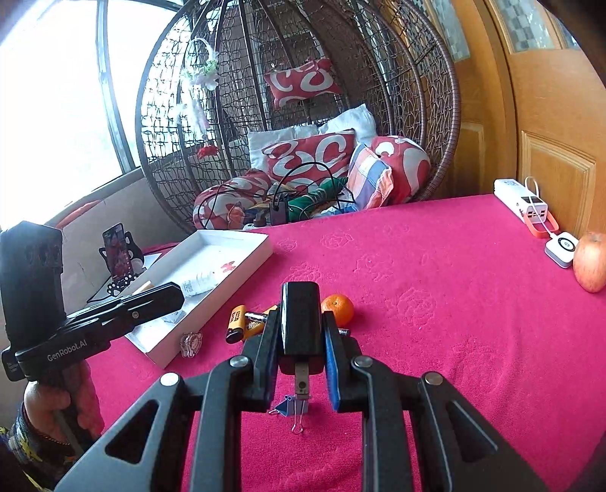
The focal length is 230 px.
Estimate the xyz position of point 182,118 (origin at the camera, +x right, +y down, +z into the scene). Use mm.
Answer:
(-460, -537, 713)

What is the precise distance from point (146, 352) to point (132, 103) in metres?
1.13

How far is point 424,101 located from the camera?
0.53 metres

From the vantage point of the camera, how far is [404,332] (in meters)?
0.23

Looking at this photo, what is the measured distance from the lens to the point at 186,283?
374mm

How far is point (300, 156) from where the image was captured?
861 millimetres

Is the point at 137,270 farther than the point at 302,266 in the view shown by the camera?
Yes

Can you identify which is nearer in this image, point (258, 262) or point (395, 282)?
point (395, 282)

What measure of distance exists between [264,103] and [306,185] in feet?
1.65

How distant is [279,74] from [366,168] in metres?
0.68

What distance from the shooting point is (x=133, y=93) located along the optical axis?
0.70 m

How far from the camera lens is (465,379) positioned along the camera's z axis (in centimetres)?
15.7

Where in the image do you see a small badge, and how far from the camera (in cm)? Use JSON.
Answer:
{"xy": [191, 343], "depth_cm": 27.8}

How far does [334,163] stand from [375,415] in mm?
880

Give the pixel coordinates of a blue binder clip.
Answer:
[290, 407]

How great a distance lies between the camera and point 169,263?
0.50 metres

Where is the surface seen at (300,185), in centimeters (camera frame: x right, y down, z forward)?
(-0.1, -26.8, 86.0)

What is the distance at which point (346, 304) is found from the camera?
0.845 feet

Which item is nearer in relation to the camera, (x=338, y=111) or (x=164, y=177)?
(x=164, y=177)

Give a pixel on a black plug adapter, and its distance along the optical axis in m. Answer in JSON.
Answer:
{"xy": [301, 318], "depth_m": 0.106}
